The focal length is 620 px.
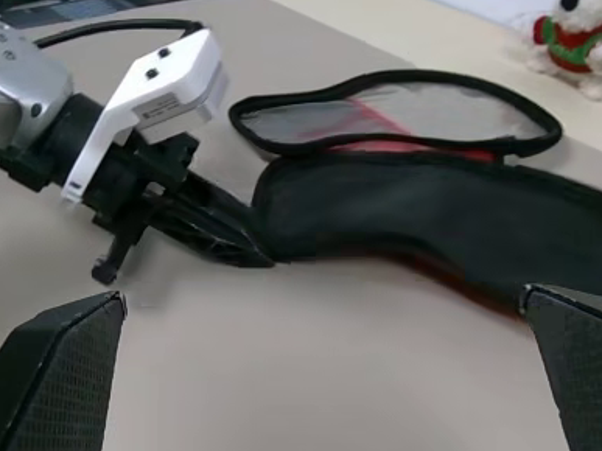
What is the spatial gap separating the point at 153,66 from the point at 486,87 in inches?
15.81

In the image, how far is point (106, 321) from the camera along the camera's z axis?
9.3cm

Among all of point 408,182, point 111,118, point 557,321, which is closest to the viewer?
point 557,321

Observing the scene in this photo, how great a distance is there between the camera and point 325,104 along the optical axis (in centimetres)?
55.0

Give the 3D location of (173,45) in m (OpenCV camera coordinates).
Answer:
(-0.063, -0.089, 0.302)

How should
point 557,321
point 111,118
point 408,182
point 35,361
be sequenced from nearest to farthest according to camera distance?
point 35,361, point 557,321, point 111,118, point 408,182

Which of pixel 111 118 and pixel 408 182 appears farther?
pixel 408 182

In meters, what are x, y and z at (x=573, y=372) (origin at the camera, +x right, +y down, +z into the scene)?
(0.040, 0.022, 0.091)

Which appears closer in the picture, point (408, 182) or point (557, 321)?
point (557, 321)

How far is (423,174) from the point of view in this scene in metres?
0.432

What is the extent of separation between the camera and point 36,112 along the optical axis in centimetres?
30.3

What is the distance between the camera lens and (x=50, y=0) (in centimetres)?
112.4

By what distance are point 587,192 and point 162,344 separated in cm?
31.5

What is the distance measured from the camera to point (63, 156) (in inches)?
12.39

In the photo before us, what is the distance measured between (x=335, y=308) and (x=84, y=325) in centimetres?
26.9

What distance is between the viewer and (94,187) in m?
0.317

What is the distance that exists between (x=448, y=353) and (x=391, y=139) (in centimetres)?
21.0

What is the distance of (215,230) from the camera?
35.4cm

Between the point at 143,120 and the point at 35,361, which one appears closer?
the point at 35,361

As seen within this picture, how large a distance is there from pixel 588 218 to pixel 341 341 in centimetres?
20.9

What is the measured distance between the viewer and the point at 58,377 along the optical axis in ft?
0.235

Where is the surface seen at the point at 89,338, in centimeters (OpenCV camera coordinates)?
(-3.0, 1.6, 8.4)

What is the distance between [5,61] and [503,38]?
0.595 metres
